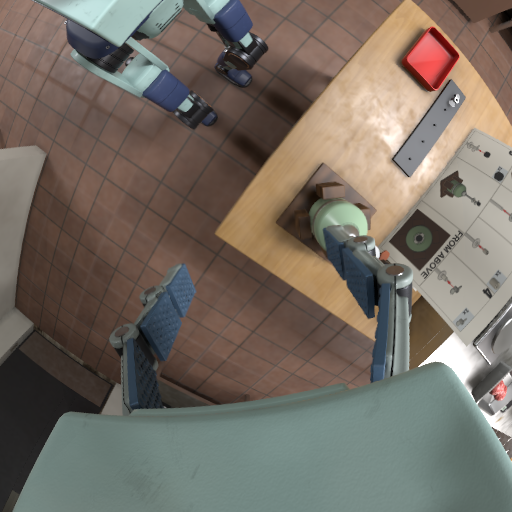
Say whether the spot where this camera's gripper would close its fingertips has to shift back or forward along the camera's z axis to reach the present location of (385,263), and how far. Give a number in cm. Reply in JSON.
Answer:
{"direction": "forward", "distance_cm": 11.1}

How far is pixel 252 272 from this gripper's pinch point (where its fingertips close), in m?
1.276

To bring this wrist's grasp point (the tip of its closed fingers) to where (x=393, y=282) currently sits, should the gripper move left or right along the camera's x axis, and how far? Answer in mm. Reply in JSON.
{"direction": "right", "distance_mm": 54}

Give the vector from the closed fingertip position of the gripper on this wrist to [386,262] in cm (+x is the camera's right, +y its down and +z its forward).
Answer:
(15.1, -0.2, 11.3)

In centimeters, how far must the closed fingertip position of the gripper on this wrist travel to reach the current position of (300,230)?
33.6

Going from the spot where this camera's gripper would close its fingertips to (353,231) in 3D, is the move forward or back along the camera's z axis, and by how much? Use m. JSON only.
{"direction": "forward", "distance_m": 0.231}

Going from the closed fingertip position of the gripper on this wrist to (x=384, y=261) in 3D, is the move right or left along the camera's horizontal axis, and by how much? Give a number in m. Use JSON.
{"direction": "right", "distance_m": 0.150}

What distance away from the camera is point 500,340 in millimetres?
488

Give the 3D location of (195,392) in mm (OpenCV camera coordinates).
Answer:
(-469, 1059, 1842)

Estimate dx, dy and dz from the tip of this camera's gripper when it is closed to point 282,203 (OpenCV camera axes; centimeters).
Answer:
(5.5, -11.8, 37.2)

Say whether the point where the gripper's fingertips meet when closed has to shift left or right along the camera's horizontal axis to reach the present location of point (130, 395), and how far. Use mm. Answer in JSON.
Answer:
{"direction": "left", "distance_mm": 43}

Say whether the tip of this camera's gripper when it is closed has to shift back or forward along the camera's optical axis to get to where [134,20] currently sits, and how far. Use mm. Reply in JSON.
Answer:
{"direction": "forward", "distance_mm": 53}

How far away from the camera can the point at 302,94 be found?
3.584ft

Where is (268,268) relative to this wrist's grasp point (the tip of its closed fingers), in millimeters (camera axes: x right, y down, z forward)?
(28, 19, 427)

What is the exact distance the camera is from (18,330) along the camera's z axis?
1492 millimetres

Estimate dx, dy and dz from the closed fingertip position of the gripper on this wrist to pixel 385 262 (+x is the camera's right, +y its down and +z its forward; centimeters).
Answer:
(15.0, -0.2, 11.3)

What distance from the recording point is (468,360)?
21.79 inches
